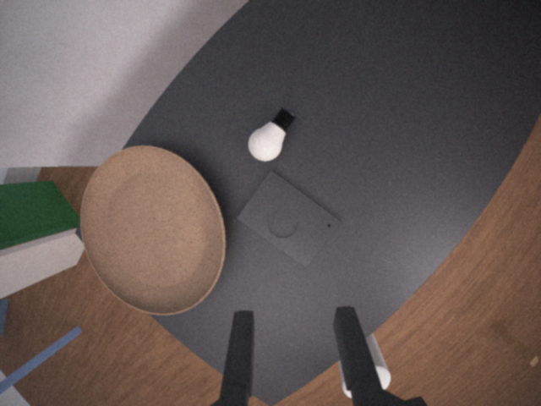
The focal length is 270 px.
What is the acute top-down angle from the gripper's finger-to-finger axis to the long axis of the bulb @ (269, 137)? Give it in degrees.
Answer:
52
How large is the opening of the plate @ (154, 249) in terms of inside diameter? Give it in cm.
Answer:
27
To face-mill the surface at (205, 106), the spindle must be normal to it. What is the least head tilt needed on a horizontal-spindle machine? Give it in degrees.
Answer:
90
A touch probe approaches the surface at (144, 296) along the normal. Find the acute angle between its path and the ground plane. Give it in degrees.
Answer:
60
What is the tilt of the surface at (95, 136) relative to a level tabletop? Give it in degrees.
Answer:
90
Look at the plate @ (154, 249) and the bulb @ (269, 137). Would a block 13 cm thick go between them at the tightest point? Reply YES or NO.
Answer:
NO
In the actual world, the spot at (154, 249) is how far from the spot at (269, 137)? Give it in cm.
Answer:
26
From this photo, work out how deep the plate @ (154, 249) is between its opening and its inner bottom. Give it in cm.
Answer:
3
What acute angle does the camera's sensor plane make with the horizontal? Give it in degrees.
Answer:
9
